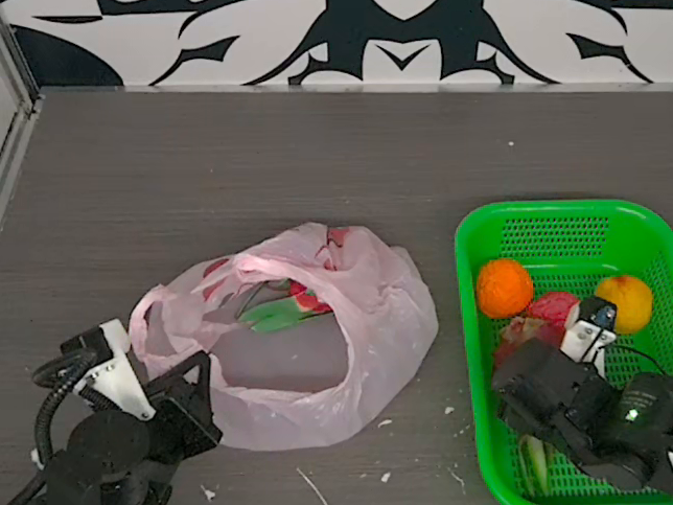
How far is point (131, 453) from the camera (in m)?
0.57
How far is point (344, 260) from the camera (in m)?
0.87
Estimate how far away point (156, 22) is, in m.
1.20
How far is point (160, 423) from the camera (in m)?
0.67
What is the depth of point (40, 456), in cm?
55.6
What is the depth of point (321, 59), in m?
1.25
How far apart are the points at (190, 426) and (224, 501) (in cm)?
22.5
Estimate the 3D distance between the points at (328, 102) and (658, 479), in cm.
80.1
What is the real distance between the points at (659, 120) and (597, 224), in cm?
35.8
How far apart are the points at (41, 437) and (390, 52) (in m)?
0.84
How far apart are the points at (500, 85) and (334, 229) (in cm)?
47.3
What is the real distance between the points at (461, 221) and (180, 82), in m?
0.56
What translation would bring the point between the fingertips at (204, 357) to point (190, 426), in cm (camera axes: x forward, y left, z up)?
-10.1, -0.9, -3.5
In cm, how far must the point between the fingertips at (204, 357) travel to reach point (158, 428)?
11.5
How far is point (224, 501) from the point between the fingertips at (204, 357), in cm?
18.9
